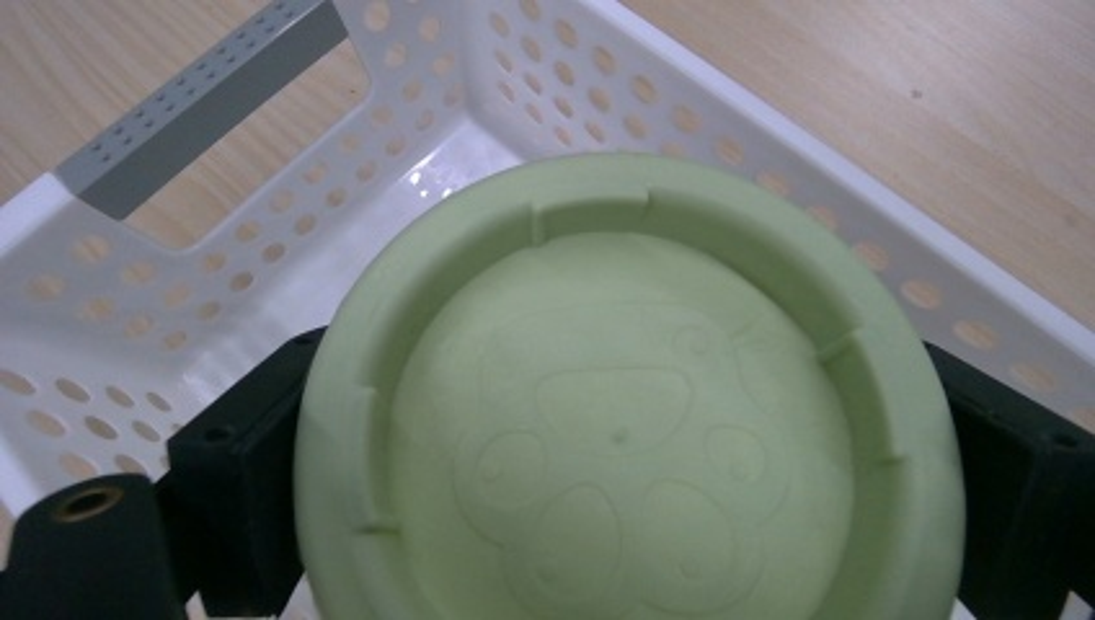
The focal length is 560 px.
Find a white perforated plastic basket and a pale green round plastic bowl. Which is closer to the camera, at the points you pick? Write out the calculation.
White perforated plastic basket: pixel (525, 81), depth ≈ 18.8 cm
Pale green round plastic bowl: pixel (626, 432), depth ≈ 7.2 cm
Compare the depths: 7.2 < 18.8
Closer: pale green round plastic bowl
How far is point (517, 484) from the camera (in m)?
0.070
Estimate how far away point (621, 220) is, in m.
0.081
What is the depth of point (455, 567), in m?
0.067
